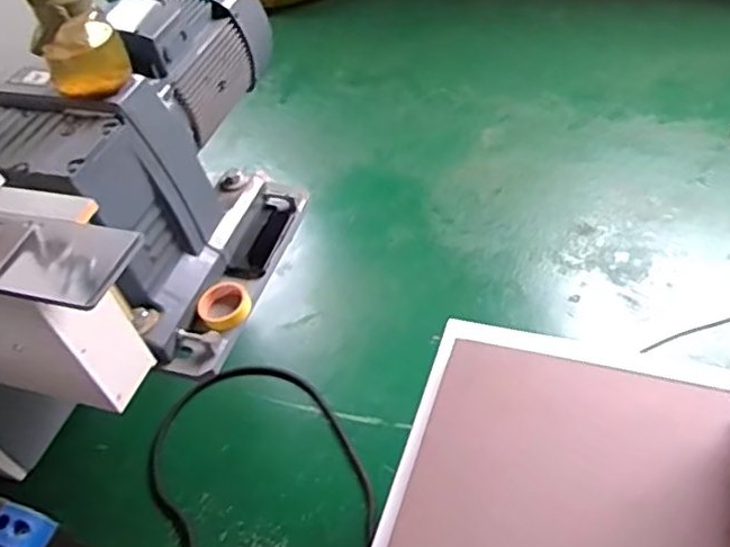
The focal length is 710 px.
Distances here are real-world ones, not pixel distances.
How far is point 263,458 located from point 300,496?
150mm

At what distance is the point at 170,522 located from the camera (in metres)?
1.75

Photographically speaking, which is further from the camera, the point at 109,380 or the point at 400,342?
the point at 400,342

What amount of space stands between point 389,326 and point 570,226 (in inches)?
27.10

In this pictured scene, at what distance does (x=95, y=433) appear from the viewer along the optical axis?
1875mm

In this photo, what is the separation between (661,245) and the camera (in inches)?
84.28

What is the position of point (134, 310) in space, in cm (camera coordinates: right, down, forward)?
(-39.4, 6.1, 124.5)

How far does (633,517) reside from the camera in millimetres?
1120

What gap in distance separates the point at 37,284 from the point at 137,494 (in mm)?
838

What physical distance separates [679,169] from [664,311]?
2.116 ft

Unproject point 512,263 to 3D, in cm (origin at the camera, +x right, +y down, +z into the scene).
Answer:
(45.7, -3.0, 216.8)

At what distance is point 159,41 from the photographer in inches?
51.03

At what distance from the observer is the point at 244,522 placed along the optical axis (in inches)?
68.65

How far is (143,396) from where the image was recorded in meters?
1.96

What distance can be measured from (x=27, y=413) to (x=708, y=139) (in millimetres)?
2282

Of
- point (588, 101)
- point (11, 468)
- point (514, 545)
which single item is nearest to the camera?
point (514, 545)

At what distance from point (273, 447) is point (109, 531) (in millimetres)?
417

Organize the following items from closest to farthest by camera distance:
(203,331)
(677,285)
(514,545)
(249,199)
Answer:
(514,545)
(203,331)
(249,199)
(677,285)

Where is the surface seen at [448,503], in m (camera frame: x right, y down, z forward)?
(0.137, 0.376, 1.171)

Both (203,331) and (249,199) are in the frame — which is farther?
(249,199)

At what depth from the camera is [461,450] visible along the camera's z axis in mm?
1220

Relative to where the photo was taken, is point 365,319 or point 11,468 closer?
point 11,468

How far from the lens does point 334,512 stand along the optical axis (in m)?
1.73
